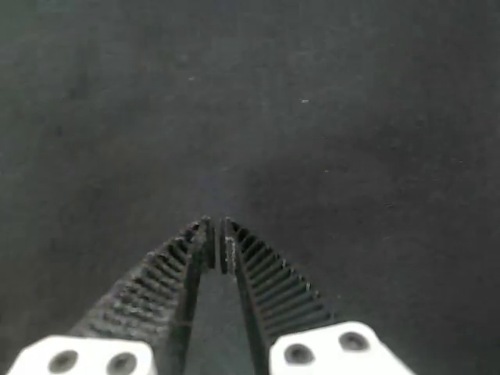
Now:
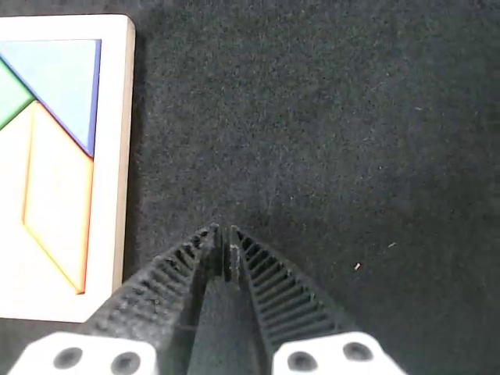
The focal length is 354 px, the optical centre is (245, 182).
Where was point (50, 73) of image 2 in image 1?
out of view
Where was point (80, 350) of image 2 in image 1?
on the gripper
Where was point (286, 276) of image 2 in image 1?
on the gripper
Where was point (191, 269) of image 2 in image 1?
on the gripper
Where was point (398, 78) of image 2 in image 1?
hidden
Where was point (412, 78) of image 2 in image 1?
hidden
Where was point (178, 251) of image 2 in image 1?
on the gripper
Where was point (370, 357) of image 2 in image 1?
on the gripper
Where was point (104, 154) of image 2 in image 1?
out of view
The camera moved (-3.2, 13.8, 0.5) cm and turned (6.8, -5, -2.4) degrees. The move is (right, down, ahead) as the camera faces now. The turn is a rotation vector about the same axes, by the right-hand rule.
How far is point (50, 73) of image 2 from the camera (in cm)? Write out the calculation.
Match in image 1: out of view, so can't triangulate
Depth ≈ 14.5 cm
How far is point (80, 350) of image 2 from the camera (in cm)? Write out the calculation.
Match in image 1: it moves with the camera, so can't triangulate
Depth ≈ 7.5 cm
